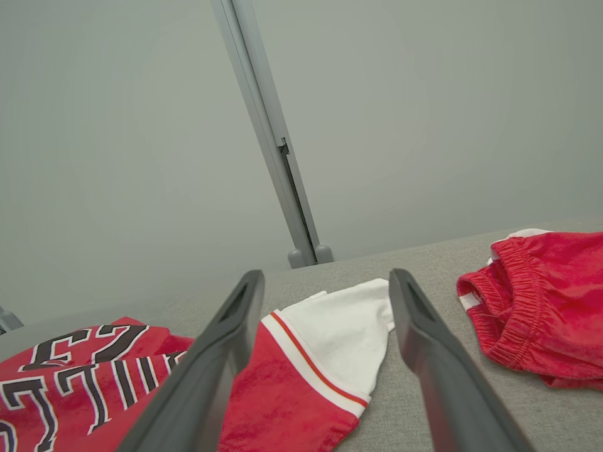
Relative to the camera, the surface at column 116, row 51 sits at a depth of 647 millimeters.
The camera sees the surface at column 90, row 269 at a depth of 881 millimeters.
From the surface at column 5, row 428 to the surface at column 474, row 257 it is 425 millimeters.
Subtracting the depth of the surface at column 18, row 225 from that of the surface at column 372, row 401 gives -647 millimeters.
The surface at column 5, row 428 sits 192 millimeters from the camera.
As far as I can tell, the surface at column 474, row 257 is 335 millimeters from the camera.
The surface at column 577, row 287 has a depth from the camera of 205 millimeters.
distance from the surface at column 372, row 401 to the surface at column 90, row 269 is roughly 932 millimeters
